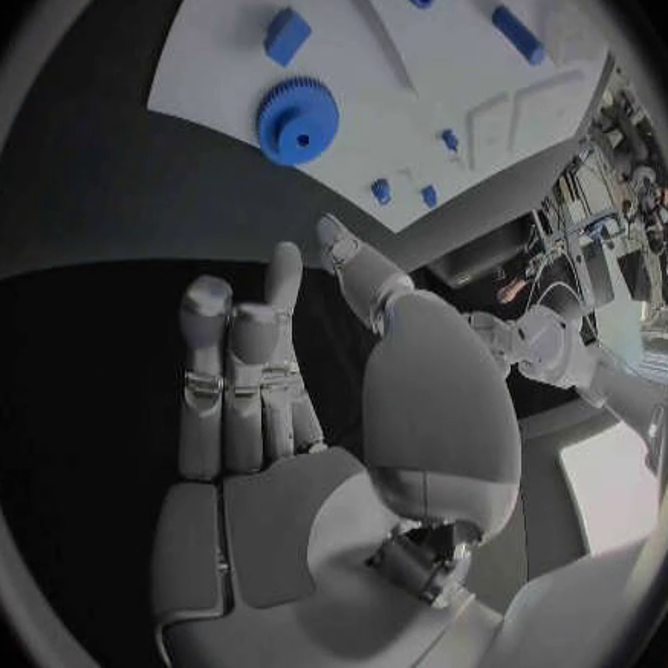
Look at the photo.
| the gear @ 298,119 or the point at 288,175 nearer camera | gear @ 298,119 |
| measured depth of the point at 210,158 (centimetres) | 12.3 |
| depth of the point at 205,204 (centimetres) | 16.3 |
